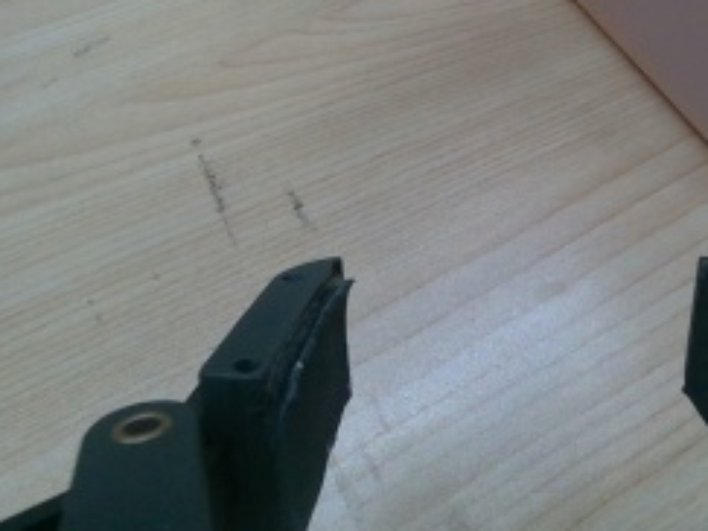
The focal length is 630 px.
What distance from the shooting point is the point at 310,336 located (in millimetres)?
85

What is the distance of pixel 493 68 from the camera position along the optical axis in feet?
0.68

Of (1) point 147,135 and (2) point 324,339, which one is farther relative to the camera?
(1) point 147,135

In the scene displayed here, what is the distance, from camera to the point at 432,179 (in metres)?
0.19

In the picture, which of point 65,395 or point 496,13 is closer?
point 65,395

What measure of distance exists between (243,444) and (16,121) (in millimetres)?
191

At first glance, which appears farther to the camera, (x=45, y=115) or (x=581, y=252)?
(x=45, y=115)

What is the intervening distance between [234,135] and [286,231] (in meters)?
0.04

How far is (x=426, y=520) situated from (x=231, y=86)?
0.15 meters

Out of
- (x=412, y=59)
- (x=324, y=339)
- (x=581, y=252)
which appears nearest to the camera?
(x=324, y=339)

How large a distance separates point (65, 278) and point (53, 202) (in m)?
0.03

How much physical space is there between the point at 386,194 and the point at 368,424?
0.226ft

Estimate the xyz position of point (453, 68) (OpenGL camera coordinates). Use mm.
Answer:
(33, 66, -209)

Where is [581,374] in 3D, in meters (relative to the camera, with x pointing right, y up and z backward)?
(0.061, -0.029, -0.162)

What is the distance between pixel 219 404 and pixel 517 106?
0.16 m

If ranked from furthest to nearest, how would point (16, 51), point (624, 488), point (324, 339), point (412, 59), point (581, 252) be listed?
1. point (16, 51)
2. point (412, 59)
3. point (581, 252)
4. point (624, 488)
5. point (324, 339)

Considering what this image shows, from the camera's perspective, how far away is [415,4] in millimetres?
222

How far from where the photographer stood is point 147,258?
196 mm

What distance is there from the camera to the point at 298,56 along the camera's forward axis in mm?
219

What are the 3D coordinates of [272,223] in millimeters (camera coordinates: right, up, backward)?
(-23, 13, -195)

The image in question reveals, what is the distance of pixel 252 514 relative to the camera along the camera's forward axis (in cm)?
7.5

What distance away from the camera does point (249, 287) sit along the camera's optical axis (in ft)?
0.62

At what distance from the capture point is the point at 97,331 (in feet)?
0.62
